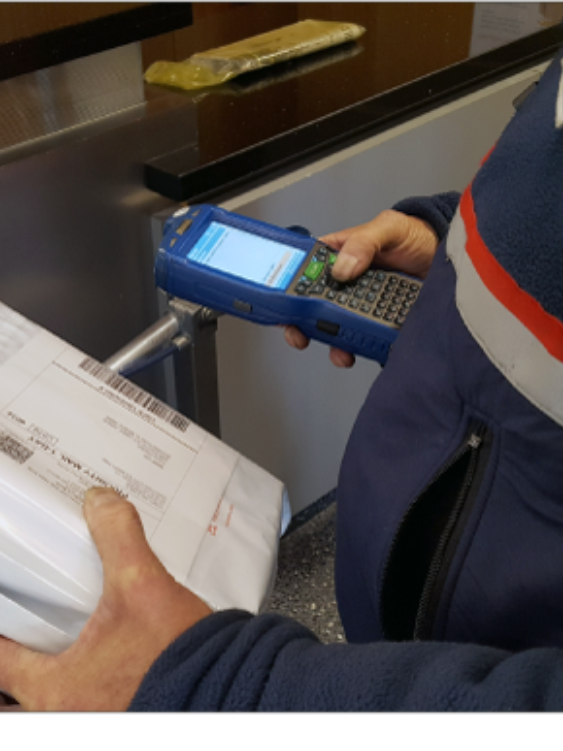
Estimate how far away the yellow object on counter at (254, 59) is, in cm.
106.3
